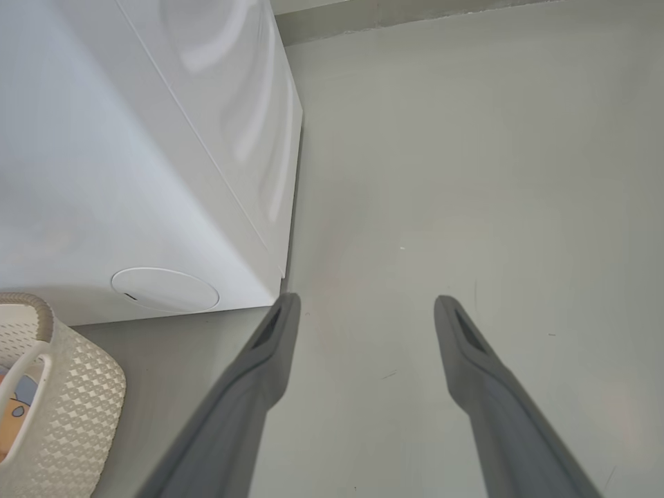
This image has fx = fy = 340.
Looking at this photo, what's the depth of the spot at column 413, row 70? I need it in m.
Answer:
0.641
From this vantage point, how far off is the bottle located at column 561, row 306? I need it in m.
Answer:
No bottle visible
Is there a washing machine in this image? Return a boolean.
Answer:
True
